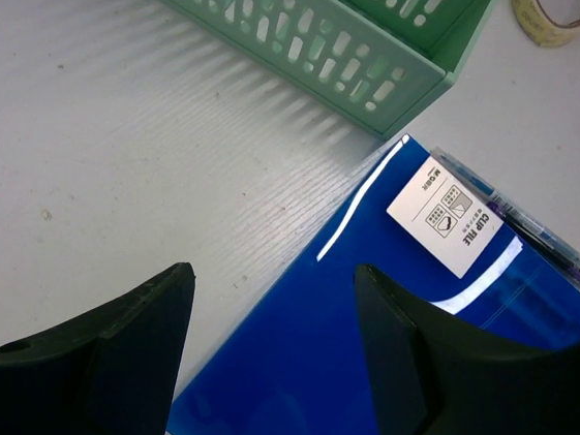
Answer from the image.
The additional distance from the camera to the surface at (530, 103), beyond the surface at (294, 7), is 4 inches.
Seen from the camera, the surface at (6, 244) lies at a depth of 9 inches.
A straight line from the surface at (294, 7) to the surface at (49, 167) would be 7 inches long.
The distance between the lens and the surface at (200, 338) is 10 inches.
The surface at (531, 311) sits 11 inches from the camera.
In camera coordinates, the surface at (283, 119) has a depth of 11 inches.
